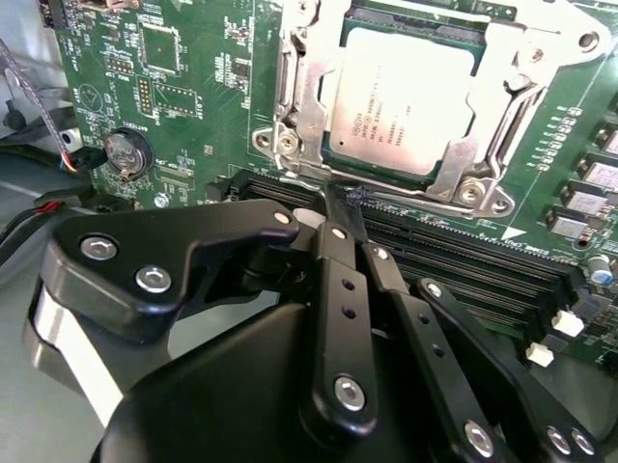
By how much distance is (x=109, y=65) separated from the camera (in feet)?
0.52

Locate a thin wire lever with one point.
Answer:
[409, 200]

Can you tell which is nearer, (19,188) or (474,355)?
(474,355)

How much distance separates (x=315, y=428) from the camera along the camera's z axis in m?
0.06

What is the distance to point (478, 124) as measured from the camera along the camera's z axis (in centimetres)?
12.0

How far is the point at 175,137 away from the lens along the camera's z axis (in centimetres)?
16.8

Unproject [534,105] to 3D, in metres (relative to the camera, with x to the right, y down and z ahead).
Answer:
(0.068, -0.037, 0.114)

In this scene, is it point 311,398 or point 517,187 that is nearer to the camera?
point 311,398

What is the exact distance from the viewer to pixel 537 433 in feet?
0.25

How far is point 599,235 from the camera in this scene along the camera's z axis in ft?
0.44

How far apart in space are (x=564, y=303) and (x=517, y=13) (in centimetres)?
10.0

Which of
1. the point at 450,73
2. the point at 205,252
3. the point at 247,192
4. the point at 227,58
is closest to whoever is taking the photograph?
the point at 205,252

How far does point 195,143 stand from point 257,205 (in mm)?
73

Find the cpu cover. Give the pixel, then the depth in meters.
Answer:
[302, 92], 0.132 meters

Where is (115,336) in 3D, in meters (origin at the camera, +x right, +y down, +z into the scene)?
(-0.035, 0.019, 0.068)

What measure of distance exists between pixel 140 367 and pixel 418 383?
5.3cm

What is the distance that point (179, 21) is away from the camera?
138mm

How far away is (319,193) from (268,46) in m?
0.06

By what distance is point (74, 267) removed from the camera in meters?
0.07
